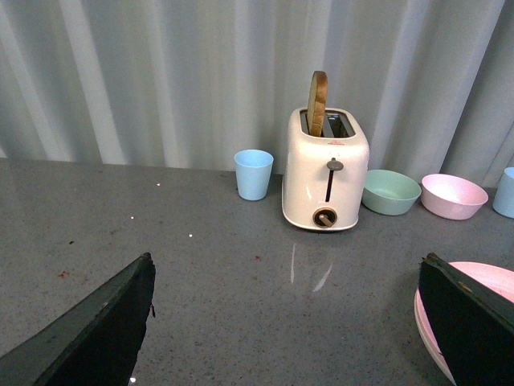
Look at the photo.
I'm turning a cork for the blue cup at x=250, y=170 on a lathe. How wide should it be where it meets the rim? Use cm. 7 cm
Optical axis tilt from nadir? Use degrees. 60 deg
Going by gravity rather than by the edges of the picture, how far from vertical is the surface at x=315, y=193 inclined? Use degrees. 1 deg
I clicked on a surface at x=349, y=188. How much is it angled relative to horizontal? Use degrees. 90 deg
